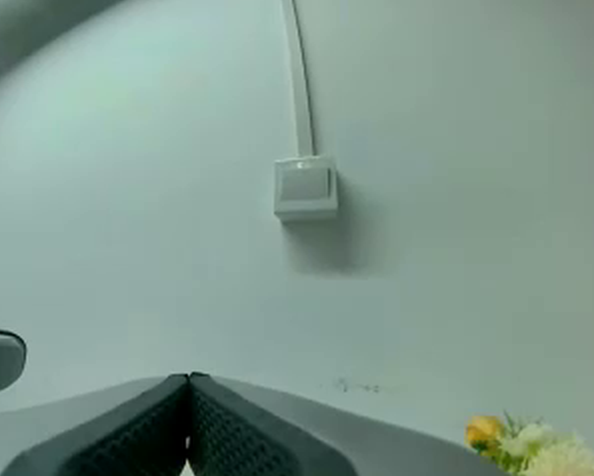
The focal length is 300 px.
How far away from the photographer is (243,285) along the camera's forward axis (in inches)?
17.44

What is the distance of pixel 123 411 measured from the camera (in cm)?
7.3

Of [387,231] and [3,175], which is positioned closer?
[387,231]

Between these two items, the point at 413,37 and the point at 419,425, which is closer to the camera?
the point at 419,425

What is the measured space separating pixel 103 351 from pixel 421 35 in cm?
81.7

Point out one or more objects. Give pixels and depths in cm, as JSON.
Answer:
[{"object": "small wall box", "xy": [305, 185], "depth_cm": 42.0}]

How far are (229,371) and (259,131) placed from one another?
0.389 meters

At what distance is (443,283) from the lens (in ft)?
1.337

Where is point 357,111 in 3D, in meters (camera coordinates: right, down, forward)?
(0.105, -0.203, 0.490)

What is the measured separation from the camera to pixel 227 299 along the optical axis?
1.448 feet

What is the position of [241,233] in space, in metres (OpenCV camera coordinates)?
(-0.084, -0.007, 0.465)

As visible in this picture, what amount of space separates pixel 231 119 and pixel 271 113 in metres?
0.075

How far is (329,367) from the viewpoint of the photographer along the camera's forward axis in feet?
1.309

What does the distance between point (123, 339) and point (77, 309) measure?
134 millimetres

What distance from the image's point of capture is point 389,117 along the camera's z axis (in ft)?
1.573

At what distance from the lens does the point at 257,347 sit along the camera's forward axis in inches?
16.41

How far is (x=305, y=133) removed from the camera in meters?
0.487
